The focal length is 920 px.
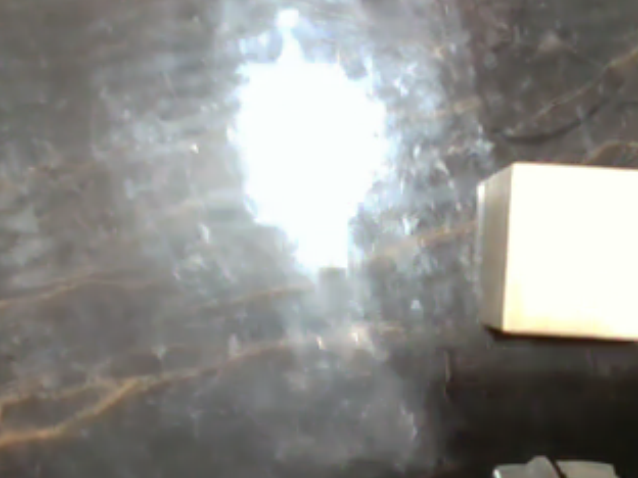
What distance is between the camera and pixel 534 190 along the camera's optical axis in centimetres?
27.2

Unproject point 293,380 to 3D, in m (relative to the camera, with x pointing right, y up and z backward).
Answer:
(-0.009, -0.050, -0.326)

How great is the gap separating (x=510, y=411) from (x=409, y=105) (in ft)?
0.374

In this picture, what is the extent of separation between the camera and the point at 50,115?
0.331 meters

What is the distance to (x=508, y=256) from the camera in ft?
0.894

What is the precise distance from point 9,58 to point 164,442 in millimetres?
143

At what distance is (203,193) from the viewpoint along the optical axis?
32.9 centimetres

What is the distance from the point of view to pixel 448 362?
32.3cm

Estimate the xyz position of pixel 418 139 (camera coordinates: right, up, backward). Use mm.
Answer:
(35, 35, -325)

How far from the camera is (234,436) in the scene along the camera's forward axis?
326 mm

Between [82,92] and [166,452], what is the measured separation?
12.8 centimetres

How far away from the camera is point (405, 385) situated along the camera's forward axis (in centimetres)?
32.4

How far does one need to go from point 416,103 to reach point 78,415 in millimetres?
161

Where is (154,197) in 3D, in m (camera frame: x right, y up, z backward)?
(-0.057, 0.014, -0.329)

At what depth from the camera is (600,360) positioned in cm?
32.0

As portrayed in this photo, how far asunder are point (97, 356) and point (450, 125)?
5.82 inches

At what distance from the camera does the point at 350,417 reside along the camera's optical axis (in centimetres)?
32.4

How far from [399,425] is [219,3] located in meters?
0.160
